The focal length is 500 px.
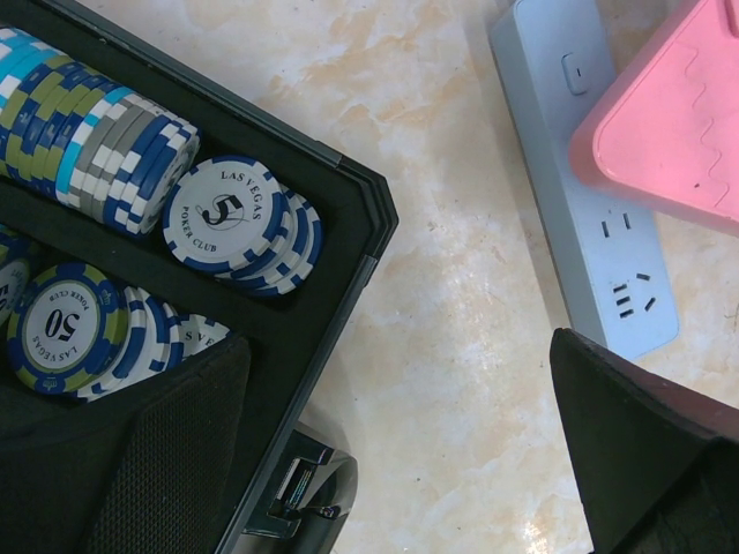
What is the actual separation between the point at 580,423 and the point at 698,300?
20.1cm

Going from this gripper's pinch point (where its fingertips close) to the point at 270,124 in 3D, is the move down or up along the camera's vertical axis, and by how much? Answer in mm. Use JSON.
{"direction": "up", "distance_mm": 69}

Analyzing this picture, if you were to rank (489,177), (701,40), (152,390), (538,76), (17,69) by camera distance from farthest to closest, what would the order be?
(489,177), (538,76), (701,40), (17,69), (152,390)

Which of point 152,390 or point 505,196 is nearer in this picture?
point 152,390

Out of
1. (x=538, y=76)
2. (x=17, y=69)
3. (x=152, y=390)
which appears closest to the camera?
(x=152, y=390)

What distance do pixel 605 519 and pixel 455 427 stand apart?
5.29 inches

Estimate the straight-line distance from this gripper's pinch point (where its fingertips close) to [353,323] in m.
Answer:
0.080

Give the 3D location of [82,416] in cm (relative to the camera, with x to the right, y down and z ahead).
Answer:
(-4.8, 2.3, 8.6)

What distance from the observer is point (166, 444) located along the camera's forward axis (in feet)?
0.310

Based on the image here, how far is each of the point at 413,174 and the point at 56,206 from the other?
0.462ft

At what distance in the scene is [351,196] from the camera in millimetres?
170

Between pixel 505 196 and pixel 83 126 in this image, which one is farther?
pixel 505 196

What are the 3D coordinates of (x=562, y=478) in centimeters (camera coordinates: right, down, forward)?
(10.1, 10.6, 25.3)

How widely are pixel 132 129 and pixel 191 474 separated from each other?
0.305 feet

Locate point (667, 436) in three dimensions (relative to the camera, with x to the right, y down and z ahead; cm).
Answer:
(5.2, 2.8, 8.2)

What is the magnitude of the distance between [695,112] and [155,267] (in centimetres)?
18.5

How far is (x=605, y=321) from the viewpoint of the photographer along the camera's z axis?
8.81 inches

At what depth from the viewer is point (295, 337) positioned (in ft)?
0.541

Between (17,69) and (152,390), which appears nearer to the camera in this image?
(152,390)

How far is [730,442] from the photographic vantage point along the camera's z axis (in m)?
0.067

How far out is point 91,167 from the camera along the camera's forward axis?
138 mm

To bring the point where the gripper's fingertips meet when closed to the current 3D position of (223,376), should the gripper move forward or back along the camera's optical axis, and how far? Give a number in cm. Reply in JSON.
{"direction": "back", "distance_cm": 2.4}

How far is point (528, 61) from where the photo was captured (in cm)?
21.0

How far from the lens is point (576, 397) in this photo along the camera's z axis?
0.404 ft

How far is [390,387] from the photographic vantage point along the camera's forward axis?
23.2cm

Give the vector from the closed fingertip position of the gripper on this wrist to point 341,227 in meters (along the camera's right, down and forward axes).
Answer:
(-0.019, -0.036, 0.021)

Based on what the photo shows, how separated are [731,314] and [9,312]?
1.121 ft
